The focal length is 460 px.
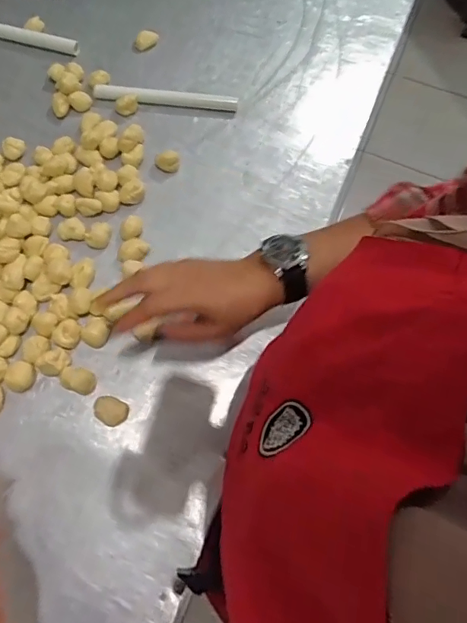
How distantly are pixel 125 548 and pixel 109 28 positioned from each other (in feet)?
2.246

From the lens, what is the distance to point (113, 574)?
0.481m

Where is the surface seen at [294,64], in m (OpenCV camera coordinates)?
(0.094, -0.384, 0.666)

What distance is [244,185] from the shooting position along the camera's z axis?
59.7 cm

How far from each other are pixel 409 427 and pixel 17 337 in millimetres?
422

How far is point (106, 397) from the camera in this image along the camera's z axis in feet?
1.646

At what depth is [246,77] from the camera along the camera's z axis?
0.648 metres

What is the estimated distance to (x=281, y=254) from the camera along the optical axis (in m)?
0.430

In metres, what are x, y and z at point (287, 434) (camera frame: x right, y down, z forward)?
(0.026, 0.062, 0.284)

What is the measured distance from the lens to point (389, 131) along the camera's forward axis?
1635 mm

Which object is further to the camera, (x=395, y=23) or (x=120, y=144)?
(x=395, y=23)

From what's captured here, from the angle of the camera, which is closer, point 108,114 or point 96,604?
point 96,604

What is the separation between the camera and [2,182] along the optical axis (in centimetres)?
55.6

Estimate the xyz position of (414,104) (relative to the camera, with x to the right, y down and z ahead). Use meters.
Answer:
(0.657, -0.777, 1.686)

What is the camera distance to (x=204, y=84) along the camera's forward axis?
64.3cm

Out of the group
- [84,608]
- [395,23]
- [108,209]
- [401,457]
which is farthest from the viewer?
[395,23]

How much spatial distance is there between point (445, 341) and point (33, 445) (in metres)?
0.418

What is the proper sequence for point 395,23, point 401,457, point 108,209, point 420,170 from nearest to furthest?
point 401,457 < point 108,209 < point 395,23 < point 420,170

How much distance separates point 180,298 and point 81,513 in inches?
9.48

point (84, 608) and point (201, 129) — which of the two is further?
point (201, 129)

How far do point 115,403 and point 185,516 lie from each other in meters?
0.123

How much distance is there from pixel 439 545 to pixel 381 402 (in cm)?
6.8

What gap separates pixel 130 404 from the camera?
20.55 inches
